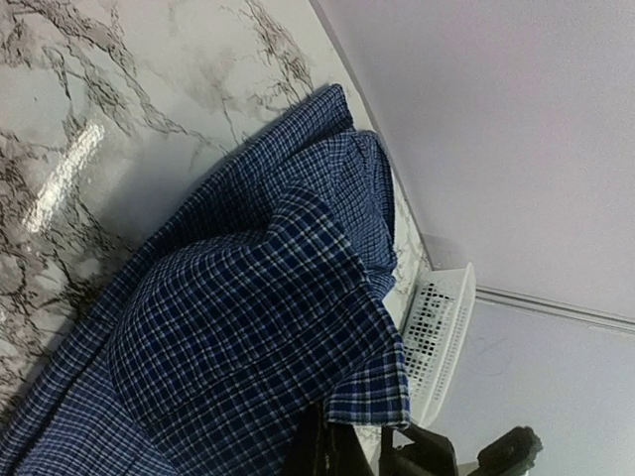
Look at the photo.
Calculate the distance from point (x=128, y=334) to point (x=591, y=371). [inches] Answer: 36.9
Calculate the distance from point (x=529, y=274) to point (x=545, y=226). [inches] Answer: 8.2
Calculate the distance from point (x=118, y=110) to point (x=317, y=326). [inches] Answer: 6.4
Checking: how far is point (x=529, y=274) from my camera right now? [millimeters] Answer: 646
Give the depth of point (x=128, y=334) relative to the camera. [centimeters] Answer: 13.1
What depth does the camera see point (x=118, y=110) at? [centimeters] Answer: 15.7
